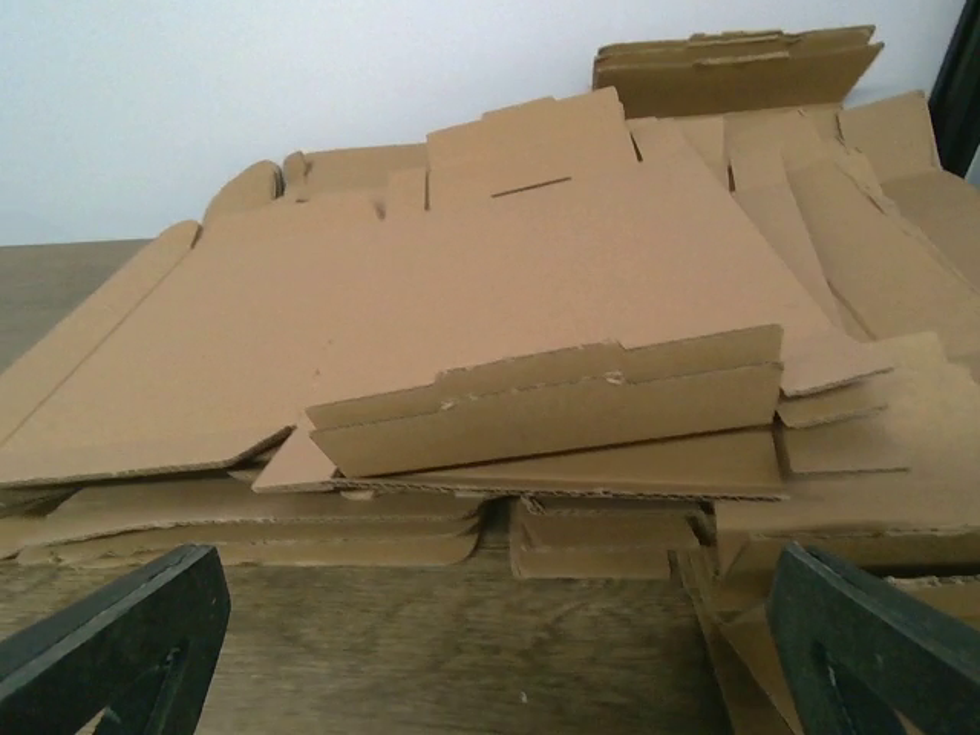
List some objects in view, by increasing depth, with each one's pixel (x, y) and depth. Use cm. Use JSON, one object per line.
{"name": "flattened cardboard box", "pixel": [931, 509], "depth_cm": 15.4}
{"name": "flattened cardboard box", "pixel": [751, 711], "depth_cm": 16.0}
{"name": "flattened cardboard box", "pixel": [749, 636], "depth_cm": 16.6}
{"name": "flattened cardboard box", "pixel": [741, 463], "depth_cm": 17.0}
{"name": "flattened cardboard box", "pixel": [865, 443], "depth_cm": 17.0}
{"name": "flattened cardboard box", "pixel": [748, 570], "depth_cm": 17.1}
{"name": "flattened cardboard box", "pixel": [865, 397], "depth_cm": 17.4}
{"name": "flattened cardboard box", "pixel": [550, 506], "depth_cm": 18.1}
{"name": "flattened cardboard box", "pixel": [668, 532], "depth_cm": 18.4}
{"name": "flattened cardboard box", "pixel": [590, 532], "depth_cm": 18.7}
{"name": "flattened cardboard box", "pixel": [392, 536], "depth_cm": 19.9}
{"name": "flattened cardboard box", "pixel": [98, 510], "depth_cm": 21.2}
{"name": "flattened cardboard box", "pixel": [426, 550], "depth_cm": 21.3}
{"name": "flattened cardboard box", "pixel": [542, 319], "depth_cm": 24.3}
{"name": "flattened cardboard box", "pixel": [891, 277], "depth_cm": 26.6}
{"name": "flattened cardboard box", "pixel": [199, 352], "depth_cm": 27.7}
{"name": "flattened cardboard box", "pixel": [725, 72], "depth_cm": 39.7}
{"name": "flattened cardboard box", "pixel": [308, 176], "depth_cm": 44.9}
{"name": "flattened cardboard box", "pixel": [259, 184], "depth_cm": 45.7}

